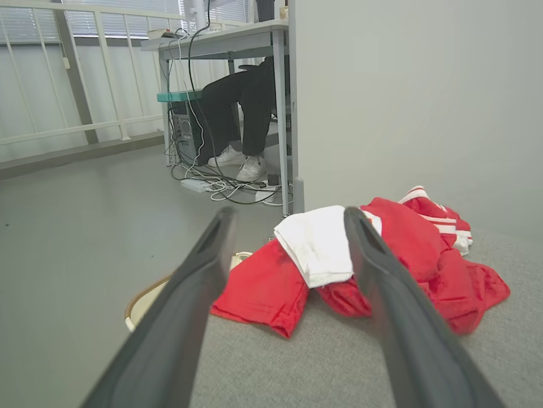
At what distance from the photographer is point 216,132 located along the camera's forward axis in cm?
184.3

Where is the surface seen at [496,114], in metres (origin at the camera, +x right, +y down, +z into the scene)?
(0.489, -0.196, 0.543)

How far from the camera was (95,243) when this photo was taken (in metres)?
1.191

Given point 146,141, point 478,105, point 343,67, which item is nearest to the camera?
point 478,105

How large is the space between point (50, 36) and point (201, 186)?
1.647 metres

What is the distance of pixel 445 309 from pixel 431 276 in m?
0.028

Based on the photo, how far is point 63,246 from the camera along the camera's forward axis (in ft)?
3.919

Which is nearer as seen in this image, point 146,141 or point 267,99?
point 267,99

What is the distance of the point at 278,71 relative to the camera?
959mm

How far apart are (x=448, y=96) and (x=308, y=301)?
59.4cm

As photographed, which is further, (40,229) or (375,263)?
(40,229)

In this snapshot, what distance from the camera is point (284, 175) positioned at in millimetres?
1180

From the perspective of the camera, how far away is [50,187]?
192.7 cm

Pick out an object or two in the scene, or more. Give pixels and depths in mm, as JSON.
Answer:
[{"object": "garment", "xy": [418, 255], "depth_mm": 220}]

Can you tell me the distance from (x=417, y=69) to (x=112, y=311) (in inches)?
40.98

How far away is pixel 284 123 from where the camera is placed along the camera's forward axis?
1.068 metres

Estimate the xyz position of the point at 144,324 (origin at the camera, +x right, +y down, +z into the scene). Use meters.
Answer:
(-0.028, 0.027, 0.065)

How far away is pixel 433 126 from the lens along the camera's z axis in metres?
0.639
